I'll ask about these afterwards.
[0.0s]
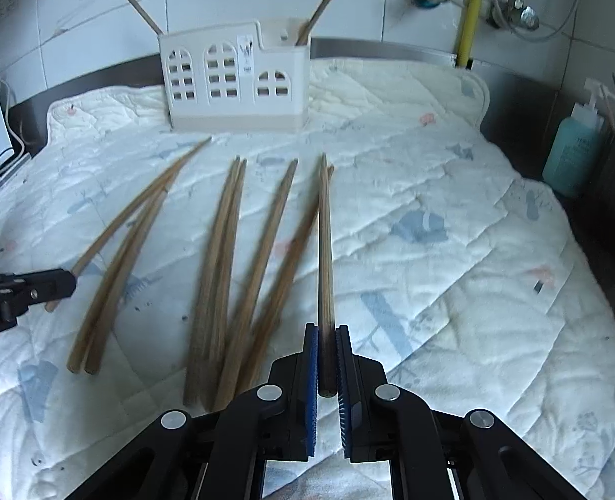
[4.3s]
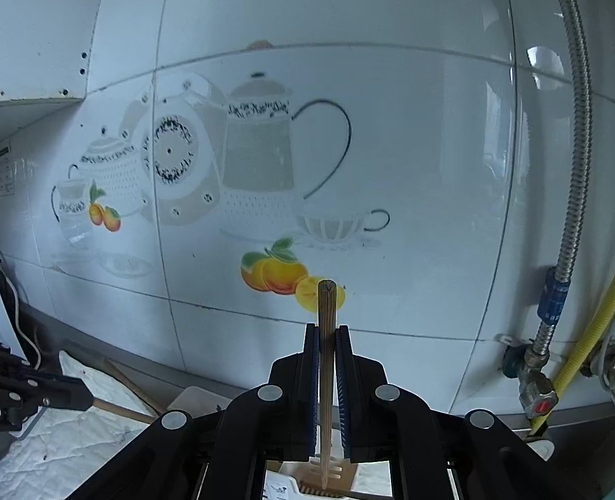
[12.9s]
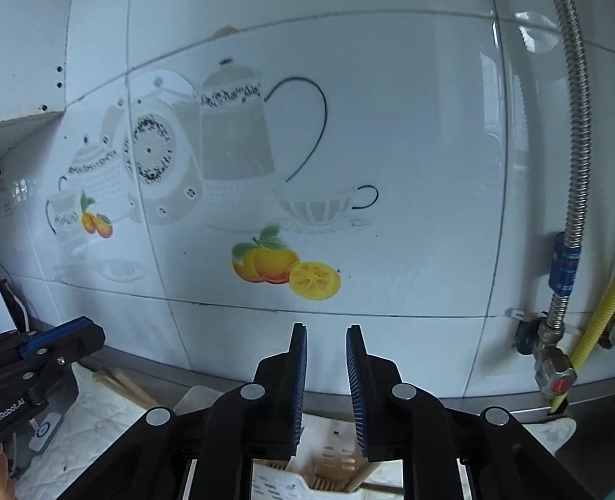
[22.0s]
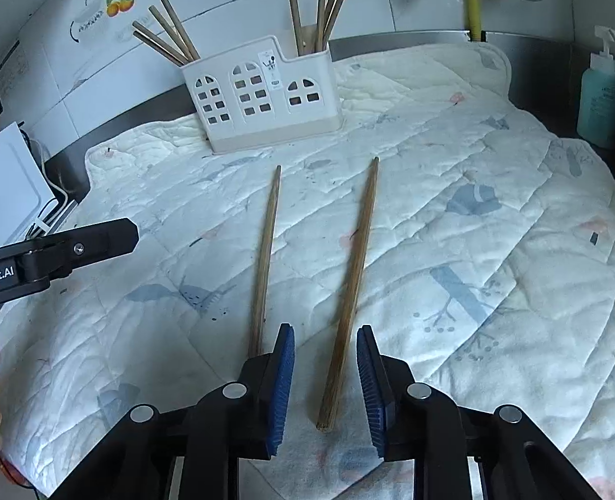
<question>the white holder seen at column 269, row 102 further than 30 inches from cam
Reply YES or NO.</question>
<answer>NO</answer>
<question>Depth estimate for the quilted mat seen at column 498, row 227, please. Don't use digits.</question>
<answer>seven inches</answer>
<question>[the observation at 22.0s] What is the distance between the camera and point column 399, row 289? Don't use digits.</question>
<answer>six inches</answer>
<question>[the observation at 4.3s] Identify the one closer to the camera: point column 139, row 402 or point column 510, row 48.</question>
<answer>point column 510, row 48</answer>
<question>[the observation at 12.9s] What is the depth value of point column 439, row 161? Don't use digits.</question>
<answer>eight inches</answer>
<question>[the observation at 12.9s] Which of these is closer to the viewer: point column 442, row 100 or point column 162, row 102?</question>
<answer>point column 442, row 100</answer>
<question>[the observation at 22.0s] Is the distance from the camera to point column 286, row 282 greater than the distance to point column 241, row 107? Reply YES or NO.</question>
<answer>NO</answer>
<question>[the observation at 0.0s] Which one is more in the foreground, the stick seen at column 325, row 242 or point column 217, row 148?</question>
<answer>the stick seen at column 325, row 242</answer>
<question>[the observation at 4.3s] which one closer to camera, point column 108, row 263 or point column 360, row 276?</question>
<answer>point column 360, row 276</answer>
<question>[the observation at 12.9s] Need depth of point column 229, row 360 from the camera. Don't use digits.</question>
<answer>thirteen inches</answer>
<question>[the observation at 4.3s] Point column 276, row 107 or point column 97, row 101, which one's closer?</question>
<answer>point column 276, row 107</answer>
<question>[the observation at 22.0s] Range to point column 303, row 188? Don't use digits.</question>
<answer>eleven inches</answer>
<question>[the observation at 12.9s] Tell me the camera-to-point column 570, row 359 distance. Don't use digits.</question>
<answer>nine inches</answer>
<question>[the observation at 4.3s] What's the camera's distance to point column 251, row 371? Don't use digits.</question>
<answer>thirteen inches</answer>
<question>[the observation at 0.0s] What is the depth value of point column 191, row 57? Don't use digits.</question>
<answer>twelve inches</answer>
